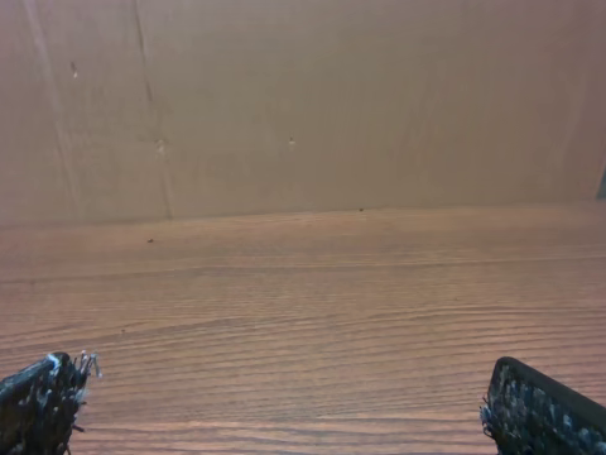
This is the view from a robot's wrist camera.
<question>Estimate the camera's range to the spot at pixel (x=384, y=188). Measure in m. Leave out the unit.</question>
<answer>0.63</answer>
<question>am i right that the spot at pixel (x=59, y=298) is further from camera than the spot at pixel (x=370, y=153)
Reply YES or NO.</question>
<answer>NO</answer>
<question>Nearer to camera: the spot at pixel (x=23, y=108), or the spot at pixel (x=477, y=276)?</question>
<answer>spot at pixel (x=477, y=276)</answer>
<question>Can you estimate how far the spot at pixel (x=465, y=259) is from the spot at pixel (x=477, y=276) (m)? Leave out the unit.</question>
<answer>0.04</answer>
